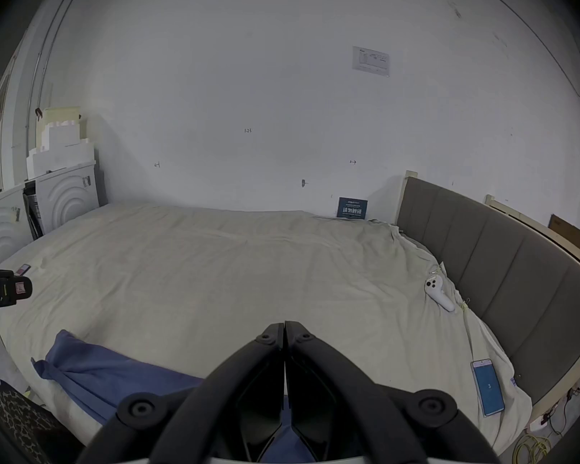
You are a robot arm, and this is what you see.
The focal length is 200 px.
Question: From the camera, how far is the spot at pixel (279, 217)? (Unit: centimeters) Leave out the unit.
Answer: 107.4

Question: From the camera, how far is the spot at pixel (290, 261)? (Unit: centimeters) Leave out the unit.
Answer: 66.4

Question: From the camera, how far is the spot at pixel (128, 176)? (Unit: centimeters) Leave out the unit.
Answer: 117.7

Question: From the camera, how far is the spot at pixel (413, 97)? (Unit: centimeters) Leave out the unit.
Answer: 90.5

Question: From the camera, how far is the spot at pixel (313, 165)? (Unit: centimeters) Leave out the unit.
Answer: 111.7

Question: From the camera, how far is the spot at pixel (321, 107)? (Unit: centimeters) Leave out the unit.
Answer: 98.7

